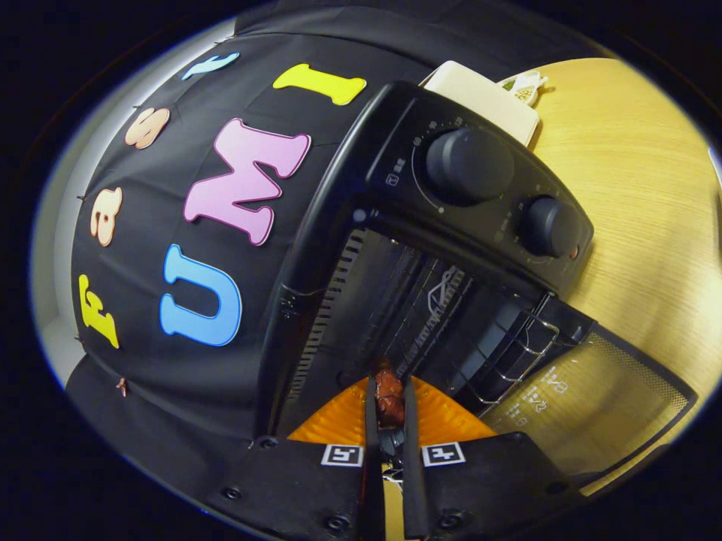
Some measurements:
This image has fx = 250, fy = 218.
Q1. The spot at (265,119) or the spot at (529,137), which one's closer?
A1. The spot at (529,137)

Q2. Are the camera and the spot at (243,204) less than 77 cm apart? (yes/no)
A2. Yes

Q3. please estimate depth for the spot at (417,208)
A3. 9.0 cm

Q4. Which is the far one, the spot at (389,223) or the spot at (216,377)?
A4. The spot at (216,377)

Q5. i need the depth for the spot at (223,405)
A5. 66.4 cm

